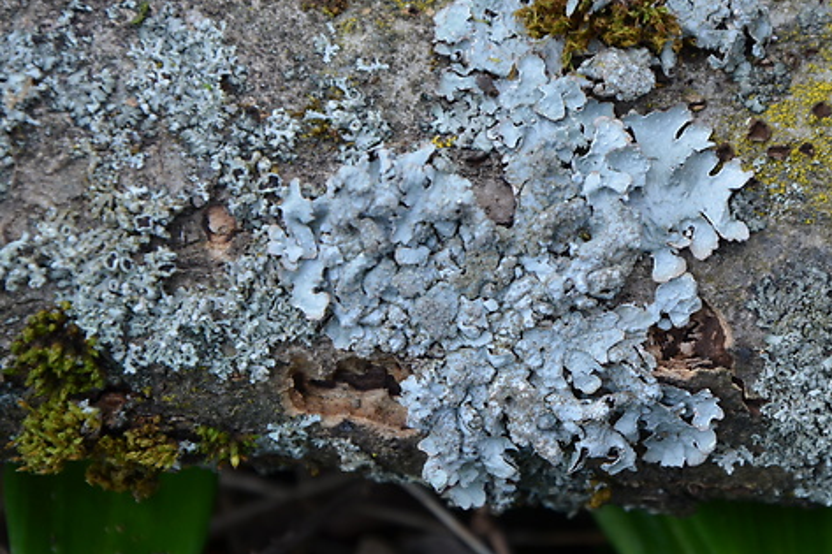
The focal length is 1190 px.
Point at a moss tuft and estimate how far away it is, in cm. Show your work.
Location: (55, 435)
Opposite edges: (20, 458), (97, 410)
Size in pixels = √((97 − 20)² + (458 − 410)²) = 91 px
True size ≈ 1.4 cm
Distance from the camera = focal length × true size ÷ size in pixels = 1190 × 1.4 ÷ 91 = 18.3 cm
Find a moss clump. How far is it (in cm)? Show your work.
Location: (132, 459)
Opposite edges: (87, 479), (175, 442)
Size in pixels = √((175 − 87)² + (479 − 442)²) = 95 px
True size ≈ 1.5 cm
Distance from the camera = focal length × true size ÷ size in pixels = 1190 × 1.5 ÷ 95 = 18.8 cm
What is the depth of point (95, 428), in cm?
18.3
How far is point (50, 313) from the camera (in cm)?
17.7
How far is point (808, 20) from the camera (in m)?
0.185
